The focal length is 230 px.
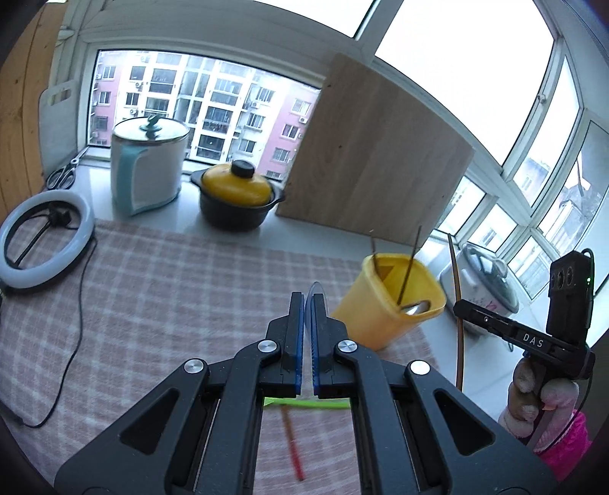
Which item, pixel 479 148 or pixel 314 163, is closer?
pixel 314 163

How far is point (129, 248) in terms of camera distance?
0.32 m

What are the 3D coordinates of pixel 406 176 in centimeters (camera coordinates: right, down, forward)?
(28.5, -18.0, 59.8)

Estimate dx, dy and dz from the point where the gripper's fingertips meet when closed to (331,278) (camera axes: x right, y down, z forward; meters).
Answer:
(0.055, 0.041, 0.344)

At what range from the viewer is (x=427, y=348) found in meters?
0.41

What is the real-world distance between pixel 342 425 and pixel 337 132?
55.3 centimetres

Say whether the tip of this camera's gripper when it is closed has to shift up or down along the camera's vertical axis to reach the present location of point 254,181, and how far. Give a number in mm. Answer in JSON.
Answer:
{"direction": "up", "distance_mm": 151}

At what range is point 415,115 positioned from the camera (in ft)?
1.63

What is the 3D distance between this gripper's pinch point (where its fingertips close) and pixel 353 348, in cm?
5.7

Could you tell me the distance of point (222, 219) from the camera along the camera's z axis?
429mm

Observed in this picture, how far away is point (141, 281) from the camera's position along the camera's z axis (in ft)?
0.95

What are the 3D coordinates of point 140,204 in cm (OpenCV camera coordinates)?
(-31.1, -6.9, 36.1)

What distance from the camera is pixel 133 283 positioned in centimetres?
27.8

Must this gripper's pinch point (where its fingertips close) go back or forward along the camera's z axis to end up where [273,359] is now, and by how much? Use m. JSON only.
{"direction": "back", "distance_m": 0.057}

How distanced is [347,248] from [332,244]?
4.5 cm

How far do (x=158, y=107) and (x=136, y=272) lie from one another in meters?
0.43

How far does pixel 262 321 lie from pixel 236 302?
49mm

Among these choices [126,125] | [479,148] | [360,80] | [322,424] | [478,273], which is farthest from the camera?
[479,148]

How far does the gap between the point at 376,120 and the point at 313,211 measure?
0.918ft

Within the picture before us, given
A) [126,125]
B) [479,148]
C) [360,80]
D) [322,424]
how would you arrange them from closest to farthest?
[322,424], [126,125], [360,80], [479,148]

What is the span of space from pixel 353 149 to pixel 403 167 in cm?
16.6

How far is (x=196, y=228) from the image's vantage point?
425 millimetres

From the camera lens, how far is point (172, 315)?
0.912 feet

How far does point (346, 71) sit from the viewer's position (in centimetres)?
40.5

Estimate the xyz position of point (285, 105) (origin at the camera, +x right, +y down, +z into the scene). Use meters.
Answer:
(-0.051, -0.347, 0.529)

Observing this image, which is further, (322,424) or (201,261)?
(201,261)

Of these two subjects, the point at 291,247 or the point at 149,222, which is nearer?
the point at 149,222
